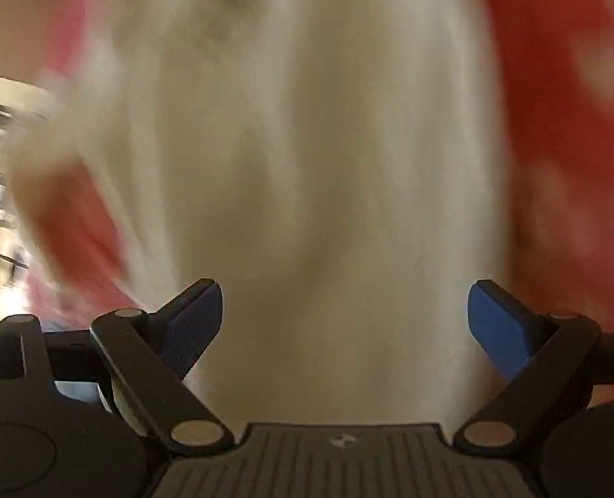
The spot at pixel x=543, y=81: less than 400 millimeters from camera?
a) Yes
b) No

a

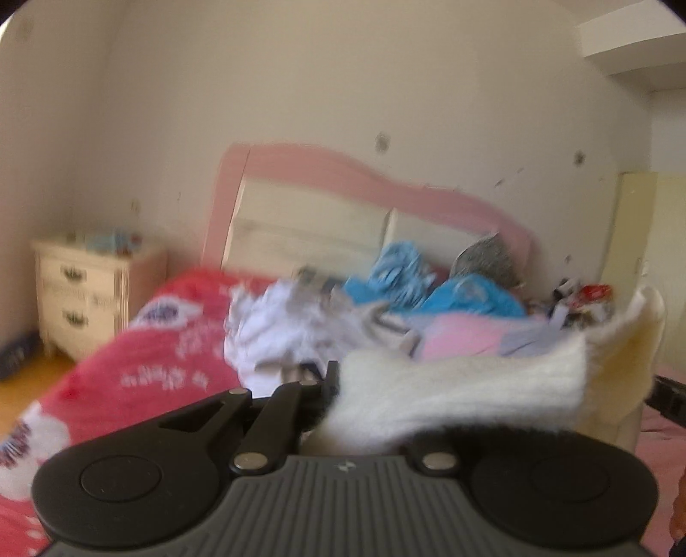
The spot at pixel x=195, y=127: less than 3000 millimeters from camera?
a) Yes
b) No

a

